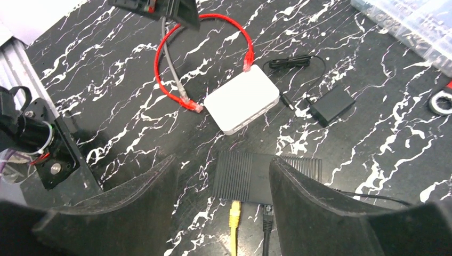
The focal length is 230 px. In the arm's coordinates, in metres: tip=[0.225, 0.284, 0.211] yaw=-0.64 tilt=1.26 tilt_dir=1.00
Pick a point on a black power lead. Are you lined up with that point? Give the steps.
Black power lead: pixel (267, 226)
Where the gripper would land if lowered straight down: (249, 190)
Error right in the image: about 0.018 m
Error up in the image: about -0.045 m
Image right, in the arm's axes = (cos(yaw), sin(yaw)) = (cos(-0.64), sin(-0.64)) = (0.802, -0.597)
Image up, in the arm's axes = (-sin(yaw), cos(yaw)) = (0.597, 0.802)
Move = error right * image right + error up * image up = 0.018 * (0.802, -0.597) + (-0.045) * (0.597, 0.802) = (-0.012, -0.047) m
Target = tip + move = (0.225, 0.284) + (-0.012, -0.047) = (0.213, 0.237) m
Distance to move = sqrt((-0.012)^2 + (-0.047)^2) = 0.049 m
Lined up (within 0.02 m)? 0.049 >= 0.02, so no
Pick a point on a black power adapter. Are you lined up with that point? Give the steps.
Black power adapter: pixel (336, 101)
Where the gripper would land if lowered straight down: (249, 190)
Error right in the image: about 0.127 m
Error up in the image: about 0.114 m
Image right, in the arm's axes = (cos(yaw), sin(yaw)) = (cos(-0.64), sin(-0.64)) = (0.802, -0.597)
Image up, in the arm's axes = (-sin(yaw), cos(yaw)) = (0.597, 0.802)
Move = error right * image right + error up * image up = 0.127 * (0.802, -0.597) + 0.114 * (0.597, 0.802) = (0.170, 0.016) m
Target = tip + move = (0.225, 0.284) + (0.170, 0.016) = (0.395, 0.300) m
Distance to move = sqrt(0.170^2 + 0.016^2) = 0.171 m
Lined up (within 0.02 m)? 0.171 >= 0.02, so no
